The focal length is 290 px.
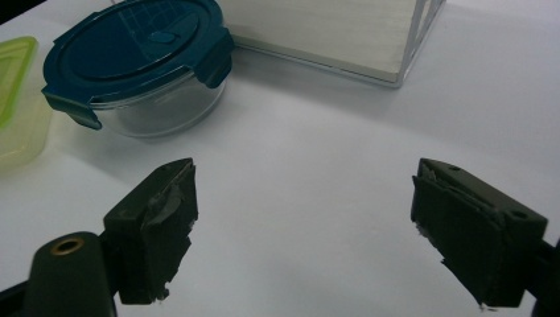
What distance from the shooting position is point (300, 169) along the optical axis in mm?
218

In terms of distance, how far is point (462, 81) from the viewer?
0.250 meters

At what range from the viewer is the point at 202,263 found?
185 millimetres

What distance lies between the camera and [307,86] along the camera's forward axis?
271mm

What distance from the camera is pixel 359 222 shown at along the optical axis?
0.188 meters

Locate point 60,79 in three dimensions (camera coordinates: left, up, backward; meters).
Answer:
(0.162, 0.058, -0.211)

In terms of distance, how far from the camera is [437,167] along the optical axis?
0.086 metres

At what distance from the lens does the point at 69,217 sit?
0.716 ft

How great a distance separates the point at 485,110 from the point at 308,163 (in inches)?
5.89

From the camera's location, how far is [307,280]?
17.1 centimetres

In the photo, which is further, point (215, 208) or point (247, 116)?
point (247, 116)

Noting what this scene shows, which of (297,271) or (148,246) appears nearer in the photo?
(148,246)

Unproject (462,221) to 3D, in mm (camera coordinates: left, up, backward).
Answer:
(-47, -16, -73)

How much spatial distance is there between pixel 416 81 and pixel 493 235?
8.81 inches

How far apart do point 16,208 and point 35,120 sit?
0.347 feet

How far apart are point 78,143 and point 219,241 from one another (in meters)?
0.177

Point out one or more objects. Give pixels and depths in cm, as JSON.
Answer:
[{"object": "round container", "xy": [139, 60], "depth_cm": 20.8}]

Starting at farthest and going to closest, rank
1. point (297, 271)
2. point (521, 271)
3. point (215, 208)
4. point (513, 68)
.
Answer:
point (513, 68) → point (215, 208) → point (297, 271) → point (521, 271)
